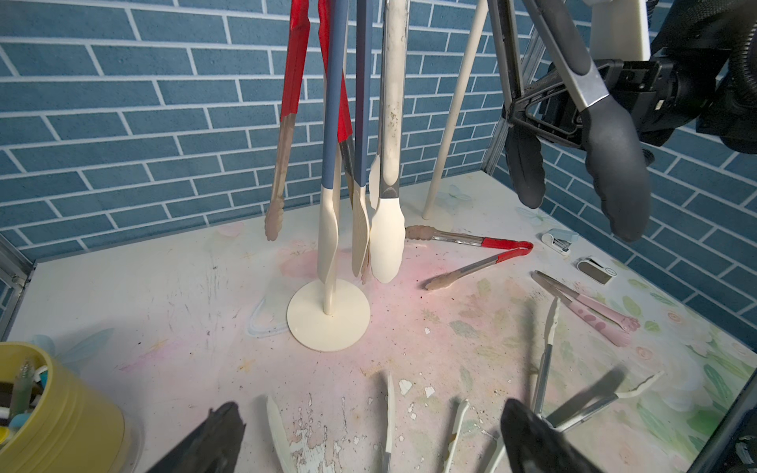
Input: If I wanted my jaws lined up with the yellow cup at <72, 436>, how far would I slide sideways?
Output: Approximately 0.247 m to the left.
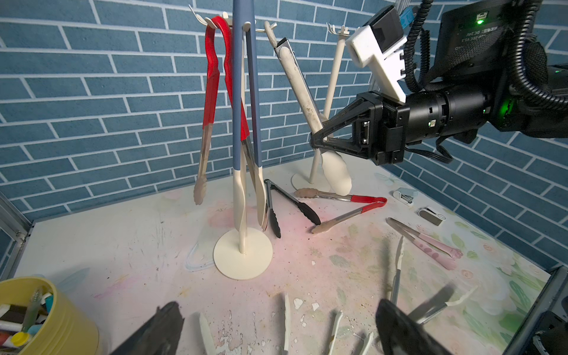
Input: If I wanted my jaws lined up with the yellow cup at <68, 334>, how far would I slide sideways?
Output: Approximately 0.257 m to the left.
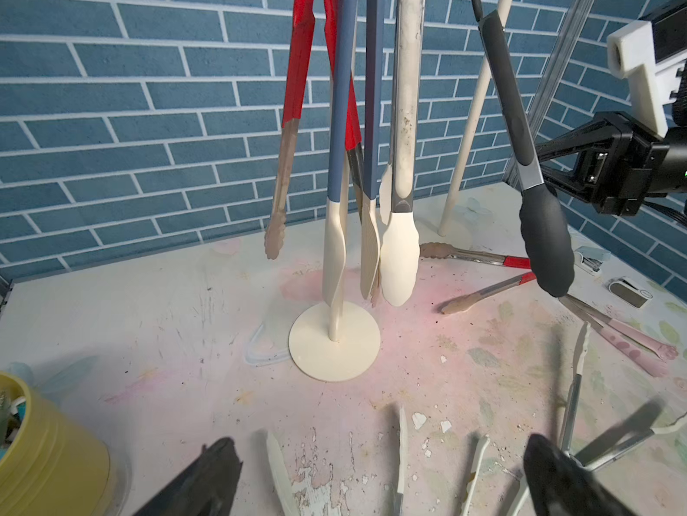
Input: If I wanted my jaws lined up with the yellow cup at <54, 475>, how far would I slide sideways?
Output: Approximately 0.250 m to the left.
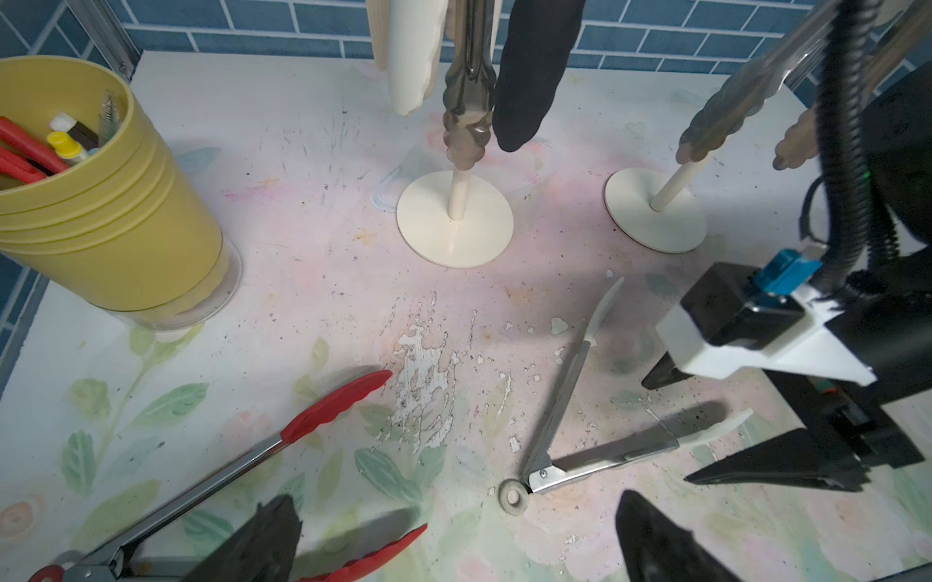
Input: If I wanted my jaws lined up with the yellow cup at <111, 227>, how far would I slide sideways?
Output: Approximately 0.208 m to the left.
